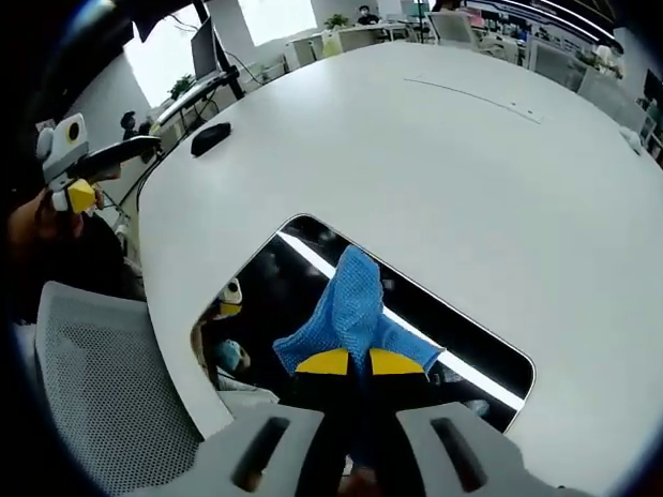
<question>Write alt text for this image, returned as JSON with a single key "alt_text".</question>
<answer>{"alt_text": "Wrist-camera view of a gripper over a blue cloth on a shiny black panel, set on a white office table"}</answer>
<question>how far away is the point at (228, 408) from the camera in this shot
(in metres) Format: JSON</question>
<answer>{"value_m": 0.128}</answer>
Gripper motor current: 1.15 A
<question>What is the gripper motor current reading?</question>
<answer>The gripper motor current is 1.15 A.</answer>
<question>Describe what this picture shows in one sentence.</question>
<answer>A gripper with yellow-tipped fingers is at a blue cloth lying on a glossy black panel on a white table, with an office in the background.</answer>
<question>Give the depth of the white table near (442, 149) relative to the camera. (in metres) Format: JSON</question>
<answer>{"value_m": 0.213}</answer>
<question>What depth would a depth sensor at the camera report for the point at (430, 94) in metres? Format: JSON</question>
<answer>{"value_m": 0.299}</answer>
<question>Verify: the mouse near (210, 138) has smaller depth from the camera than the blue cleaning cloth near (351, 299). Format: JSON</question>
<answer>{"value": false}</answer>
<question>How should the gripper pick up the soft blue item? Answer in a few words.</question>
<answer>Pinch a raised fold and lift.</answer>
